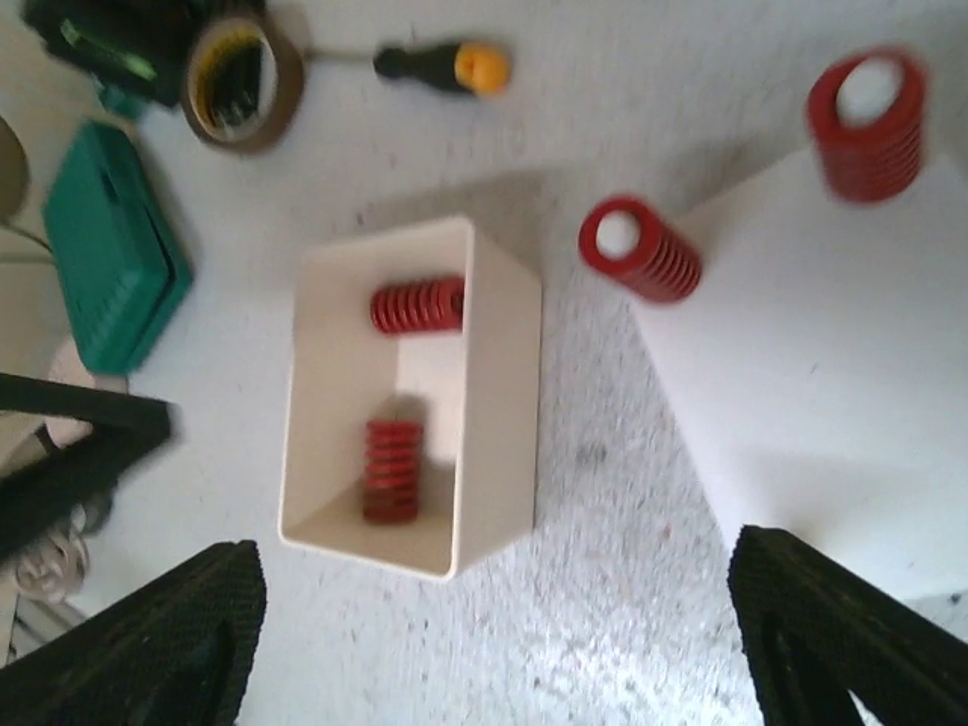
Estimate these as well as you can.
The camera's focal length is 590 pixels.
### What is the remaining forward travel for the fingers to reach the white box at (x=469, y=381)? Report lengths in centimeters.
13.1 centimeters

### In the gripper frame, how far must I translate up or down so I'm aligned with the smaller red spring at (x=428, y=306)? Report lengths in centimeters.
3.7 centimeters down

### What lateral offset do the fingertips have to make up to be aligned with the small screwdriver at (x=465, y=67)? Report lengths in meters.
0.014 meters left

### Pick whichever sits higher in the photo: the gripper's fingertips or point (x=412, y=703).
the gripper's fingertips

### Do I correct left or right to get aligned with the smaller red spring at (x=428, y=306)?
left

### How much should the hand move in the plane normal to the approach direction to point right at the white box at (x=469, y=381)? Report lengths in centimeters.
0.7 centimeters left, 3.9 centimeters down

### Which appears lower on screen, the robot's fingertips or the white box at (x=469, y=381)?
the robot's fingertips

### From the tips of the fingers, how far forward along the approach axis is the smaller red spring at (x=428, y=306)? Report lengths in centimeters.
20.7 centimeters

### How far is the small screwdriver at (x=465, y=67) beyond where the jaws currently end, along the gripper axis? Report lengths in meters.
0.271 meters

